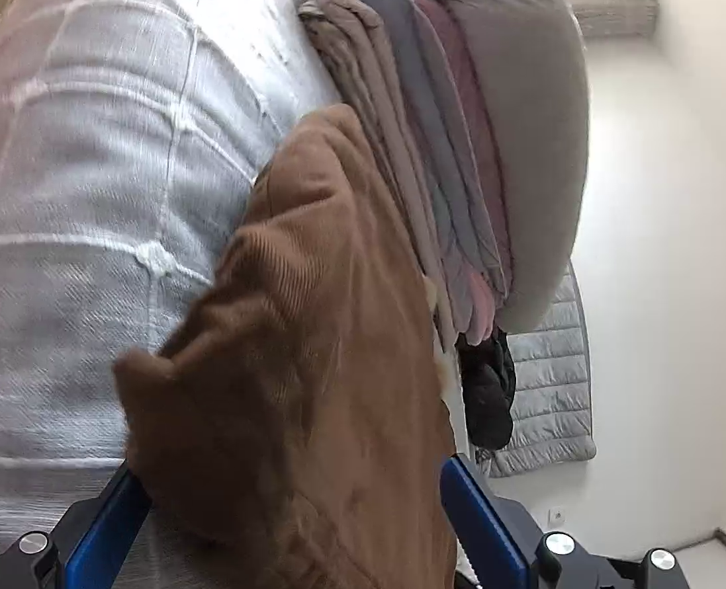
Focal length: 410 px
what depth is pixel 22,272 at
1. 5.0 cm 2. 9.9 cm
2
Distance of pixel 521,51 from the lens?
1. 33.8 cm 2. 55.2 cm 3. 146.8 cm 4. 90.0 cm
2
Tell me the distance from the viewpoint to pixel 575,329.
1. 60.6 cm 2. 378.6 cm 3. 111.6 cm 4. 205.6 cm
4
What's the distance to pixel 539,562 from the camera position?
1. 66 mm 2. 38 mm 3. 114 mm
1
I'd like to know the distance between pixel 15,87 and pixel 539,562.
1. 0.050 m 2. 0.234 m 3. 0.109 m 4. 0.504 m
2
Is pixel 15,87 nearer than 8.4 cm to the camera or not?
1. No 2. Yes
1
